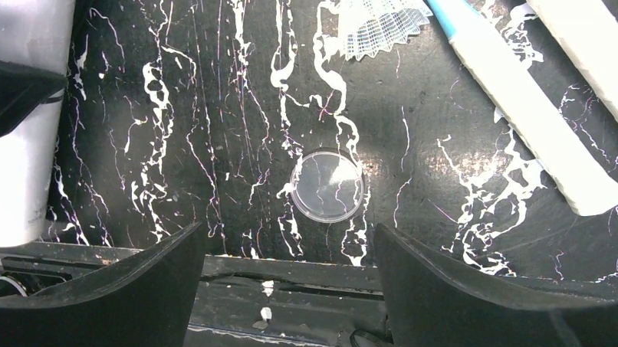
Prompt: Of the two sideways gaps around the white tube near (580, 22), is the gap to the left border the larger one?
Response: Yes.

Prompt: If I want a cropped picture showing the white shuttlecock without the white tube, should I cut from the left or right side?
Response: Right.

